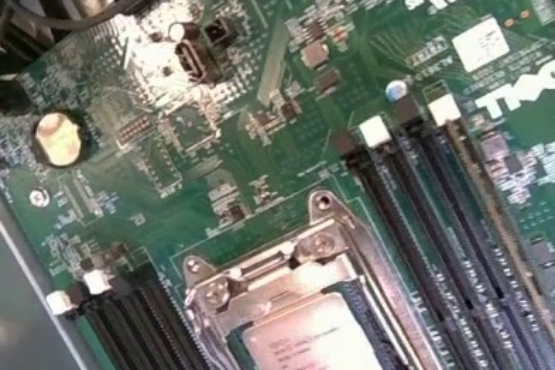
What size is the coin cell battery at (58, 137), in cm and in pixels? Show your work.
Physical size ≈ 2.1 cm
Endpoints: (58, 112), (58, 167)
Size in pixels = 167 − 112 = 55 px
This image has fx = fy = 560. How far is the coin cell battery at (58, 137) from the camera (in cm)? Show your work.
Depth = focal length × physical size / size in pixels = 560 × 2.1 / 55 = 21.4 cm
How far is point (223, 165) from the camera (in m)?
0.200
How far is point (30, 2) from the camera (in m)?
0.226
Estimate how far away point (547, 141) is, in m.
0.170
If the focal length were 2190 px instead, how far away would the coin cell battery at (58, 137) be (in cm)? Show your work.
Depth = focal length × physical size / size in pixels = 2190 × 2.1 / 55 = 83.6 cm
